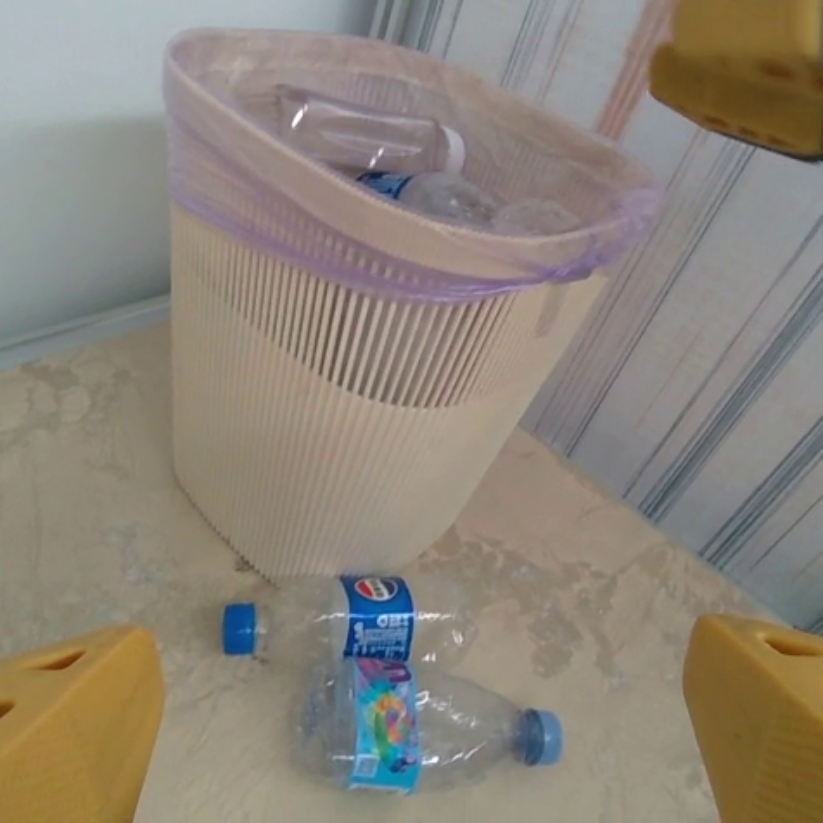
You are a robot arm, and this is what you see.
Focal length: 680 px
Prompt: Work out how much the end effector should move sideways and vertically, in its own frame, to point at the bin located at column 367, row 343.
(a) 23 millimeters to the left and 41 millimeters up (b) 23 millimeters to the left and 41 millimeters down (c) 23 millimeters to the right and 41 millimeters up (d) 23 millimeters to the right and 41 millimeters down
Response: b

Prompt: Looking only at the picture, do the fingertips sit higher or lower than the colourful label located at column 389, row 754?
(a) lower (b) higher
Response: b

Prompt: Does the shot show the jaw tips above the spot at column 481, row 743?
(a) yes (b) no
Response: a

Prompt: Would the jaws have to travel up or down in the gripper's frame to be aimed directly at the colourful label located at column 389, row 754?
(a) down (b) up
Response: a

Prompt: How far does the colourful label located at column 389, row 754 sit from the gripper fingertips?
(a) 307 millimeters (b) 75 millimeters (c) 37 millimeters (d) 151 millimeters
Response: a

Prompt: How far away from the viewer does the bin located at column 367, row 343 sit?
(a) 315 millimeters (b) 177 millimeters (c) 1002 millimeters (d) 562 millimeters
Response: a

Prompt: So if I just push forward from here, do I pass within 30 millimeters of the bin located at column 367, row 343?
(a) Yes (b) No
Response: b

